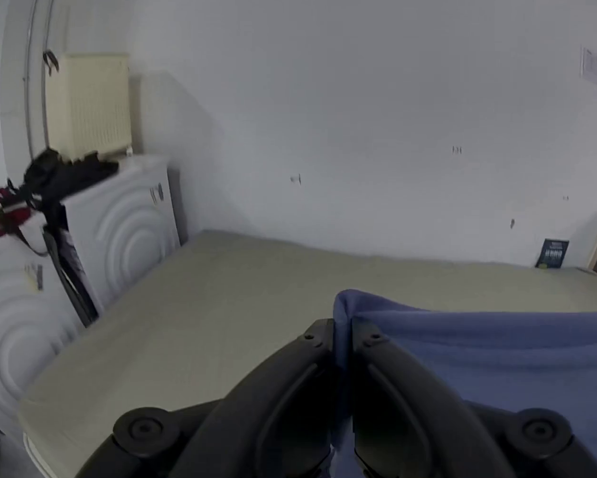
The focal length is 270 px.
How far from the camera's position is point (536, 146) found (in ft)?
2.45

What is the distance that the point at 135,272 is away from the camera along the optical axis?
101.1 centimetres

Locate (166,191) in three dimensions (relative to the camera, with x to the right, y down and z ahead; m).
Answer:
(-0.603, -0.194, 1.128)

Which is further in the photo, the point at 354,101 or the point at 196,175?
the point at 196,175

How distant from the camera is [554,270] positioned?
910mm

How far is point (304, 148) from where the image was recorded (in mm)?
1071

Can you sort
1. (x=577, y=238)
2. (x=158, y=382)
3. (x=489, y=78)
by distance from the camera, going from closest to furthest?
1. (x=158, y=382)
2. (x=489, y=78)
3. (x=577, y=238)

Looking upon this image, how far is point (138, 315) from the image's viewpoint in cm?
78.9

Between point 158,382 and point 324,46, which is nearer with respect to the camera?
point 158,382

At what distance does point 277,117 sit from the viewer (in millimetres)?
1046

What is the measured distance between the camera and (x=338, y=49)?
2.779 ft

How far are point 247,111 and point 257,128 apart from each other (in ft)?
0.28

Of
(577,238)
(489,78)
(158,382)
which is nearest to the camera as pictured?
(158,382)

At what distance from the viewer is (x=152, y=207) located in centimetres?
106.1

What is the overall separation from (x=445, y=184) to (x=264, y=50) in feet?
3.08

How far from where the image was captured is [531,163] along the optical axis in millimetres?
786

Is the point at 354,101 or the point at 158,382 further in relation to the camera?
the point at 354,101

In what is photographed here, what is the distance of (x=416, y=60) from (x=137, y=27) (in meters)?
1.49

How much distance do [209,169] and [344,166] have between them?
26.29 inches

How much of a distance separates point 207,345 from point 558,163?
147.4 cm

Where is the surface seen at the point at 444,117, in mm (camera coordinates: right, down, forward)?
(544, -454, 840)

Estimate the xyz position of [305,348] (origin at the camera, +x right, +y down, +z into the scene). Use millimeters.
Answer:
(1, 39, 91)

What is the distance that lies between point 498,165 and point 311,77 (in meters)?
0.84
